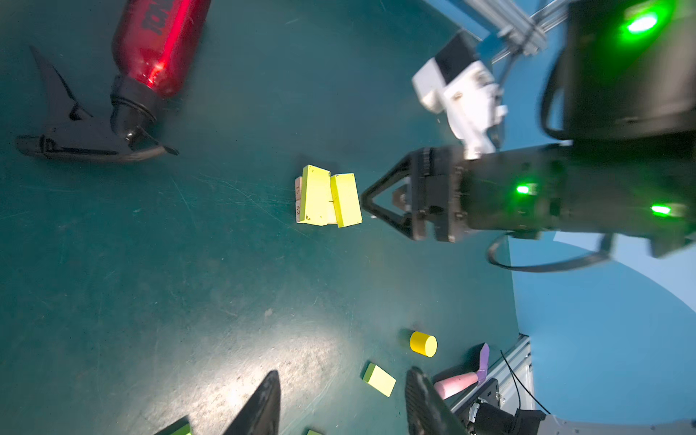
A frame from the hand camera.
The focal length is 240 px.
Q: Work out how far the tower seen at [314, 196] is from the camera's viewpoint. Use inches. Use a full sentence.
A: From the viewpoint of this photo, the tower seen at [314, 196] is 11 in away.
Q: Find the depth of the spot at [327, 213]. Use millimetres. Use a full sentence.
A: The camera is separated from the spot at [327, 213] by 295 mm.
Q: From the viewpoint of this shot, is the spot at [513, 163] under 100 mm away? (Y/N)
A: N
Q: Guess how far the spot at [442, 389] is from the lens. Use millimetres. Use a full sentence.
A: Relative to the camera, the spot at [442, 389] sits at a depth of 419 mm.
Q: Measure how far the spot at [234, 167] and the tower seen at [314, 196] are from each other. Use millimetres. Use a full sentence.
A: Measured point to point, the spot at [234, 167] and the tower seen at [314, 196] are 89 mm apart.
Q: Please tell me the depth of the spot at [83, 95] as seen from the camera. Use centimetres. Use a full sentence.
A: From where the picture was taken, the spot at [83, 95] is about 19 cm away.
